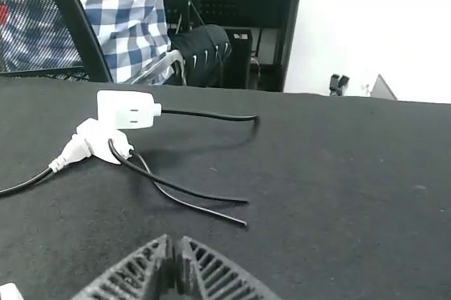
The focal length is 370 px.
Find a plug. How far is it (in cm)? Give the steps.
Location: (122, 110)
Edge pixels: (98, 110), (160, 110)
Apparent span = 160 - 98 = 62 px
Physical span ≈ 5.4 cm
Depth = focal length * physical span / apparent span = 370 * 5.4 / 62 = 32.2 cm
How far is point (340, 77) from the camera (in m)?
1.210
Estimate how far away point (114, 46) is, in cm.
65.7
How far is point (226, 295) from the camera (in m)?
0.101
